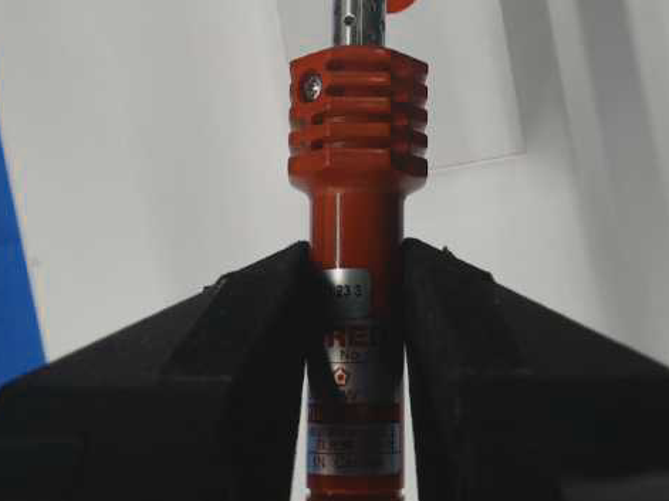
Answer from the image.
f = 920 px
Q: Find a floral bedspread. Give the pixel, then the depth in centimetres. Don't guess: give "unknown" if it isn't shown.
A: unknown
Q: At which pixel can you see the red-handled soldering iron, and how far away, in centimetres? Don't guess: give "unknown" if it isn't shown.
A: (355, 189), 15.3 centimetres
